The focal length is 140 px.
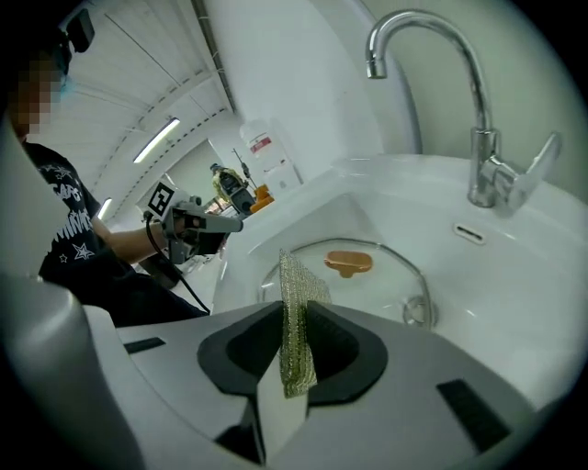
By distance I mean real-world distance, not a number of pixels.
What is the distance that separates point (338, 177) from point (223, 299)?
0.52 meters

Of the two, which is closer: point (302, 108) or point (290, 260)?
point (290, 260)

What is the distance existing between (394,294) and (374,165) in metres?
0.34

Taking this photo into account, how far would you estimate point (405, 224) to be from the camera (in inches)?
9.27

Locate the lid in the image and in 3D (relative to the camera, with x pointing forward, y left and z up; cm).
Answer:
(386, 275), at (26.2, -19.7, -9.0)

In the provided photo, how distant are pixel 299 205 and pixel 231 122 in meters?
4.41

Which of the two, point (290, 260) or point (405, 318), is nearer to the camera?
point (290, 260)

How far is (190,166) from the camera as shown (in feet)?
10.97

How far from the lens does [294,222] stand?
0.36 meters

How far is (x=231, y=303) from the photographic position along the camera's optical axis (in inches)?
8.65

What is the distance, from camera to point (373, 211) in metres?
0.31

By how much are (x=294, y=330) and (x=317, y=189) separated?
46.9cm

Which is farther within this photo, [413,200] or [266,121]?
[266,121]

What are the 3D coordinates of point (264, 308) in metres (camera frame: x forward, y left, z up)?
(0.092, 0.022, -0.054)

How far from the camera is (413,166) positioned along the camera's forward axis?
0.23 metres

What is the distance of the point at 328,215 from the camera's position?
37.0 cm

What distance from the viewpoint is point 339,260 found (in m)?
0.21

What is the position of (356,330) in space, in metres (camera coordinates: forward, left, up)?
(0.060, -0.032, -0.051)
